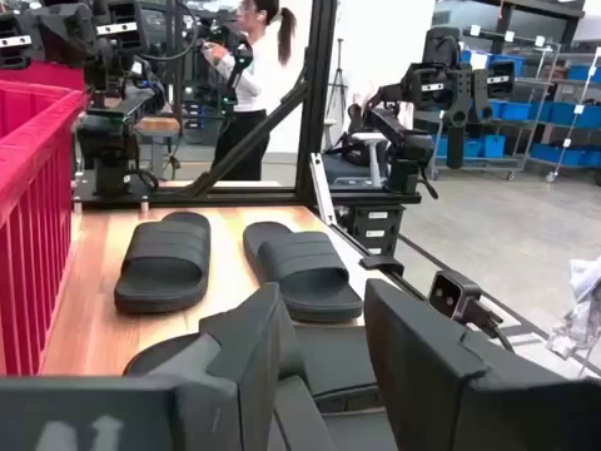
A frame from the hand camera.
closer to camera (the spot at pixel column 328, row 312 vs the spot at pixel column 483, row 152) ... The spot at pixel column 328, row 312.
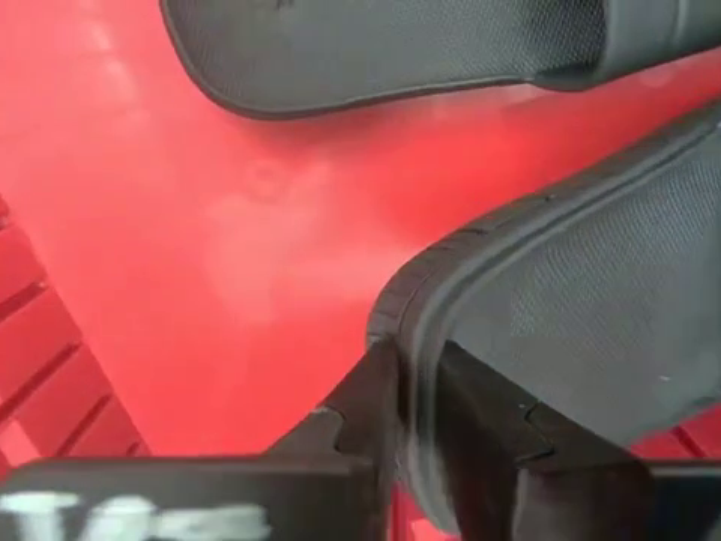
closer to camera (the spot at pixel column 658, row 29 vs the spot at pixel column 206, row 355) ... The spot at pixel column 658, row 29.
